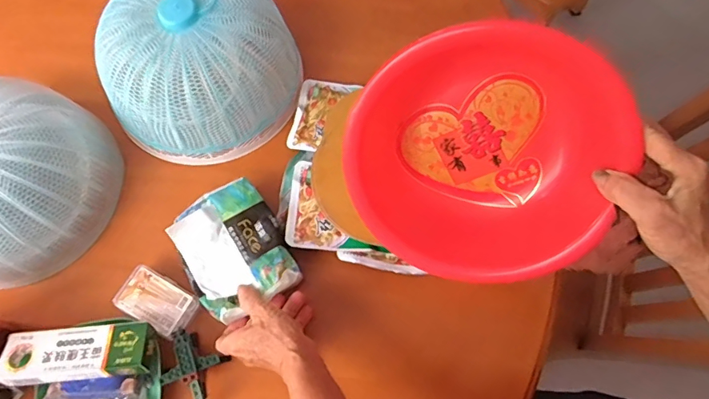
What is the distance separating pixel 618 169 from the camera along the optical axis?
0.371 metres

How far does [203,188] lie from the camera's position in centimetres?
58.8

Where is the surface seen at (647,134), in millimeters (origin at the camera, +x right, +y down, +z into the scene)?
(219, -49, 354)

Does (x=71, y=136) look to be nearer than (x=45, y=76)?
Yes

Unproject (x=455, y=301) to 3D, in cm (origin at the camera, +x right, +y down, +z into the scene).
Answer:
(11.8, 11.9, 55.1)

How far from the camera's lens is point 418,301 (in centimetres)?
55.3

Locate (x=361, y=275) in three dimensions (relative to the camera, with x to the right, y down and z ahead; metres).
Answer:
(0.008, 0.089, 0.554)

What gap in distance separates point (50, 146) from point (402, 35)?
1.554 feet

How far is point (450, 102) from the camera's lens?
17.28 inches

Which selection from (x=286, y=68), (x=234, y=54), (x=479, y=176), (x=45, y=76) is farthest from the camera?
(x=45, y=76)

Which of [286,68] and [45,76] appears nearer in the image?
[286,68]

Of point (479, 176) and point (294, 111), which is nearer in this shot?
point (479, 176)

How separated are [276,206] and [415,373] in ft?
0.845

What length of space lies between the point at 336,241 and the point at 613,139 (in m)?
0.295

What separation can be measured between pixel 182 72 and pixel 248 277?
0.777 feet

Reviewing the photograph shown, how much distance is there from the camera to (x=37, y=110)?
52.8 cm

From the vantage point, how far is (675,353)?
0.634 metres

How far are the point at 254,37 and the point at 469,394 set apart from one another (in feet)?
1.523

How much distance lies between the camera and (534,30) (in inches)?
13.03

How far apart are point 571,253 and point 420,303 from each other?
0.197m

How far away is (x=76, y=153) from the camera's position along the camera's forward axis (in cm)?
53.1

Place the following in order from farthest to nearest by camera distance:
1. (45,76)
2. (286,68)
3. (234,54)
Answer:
(45,76) > (286,68) > (234,54)

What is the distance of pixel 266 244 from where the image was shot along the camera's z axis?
529 mm
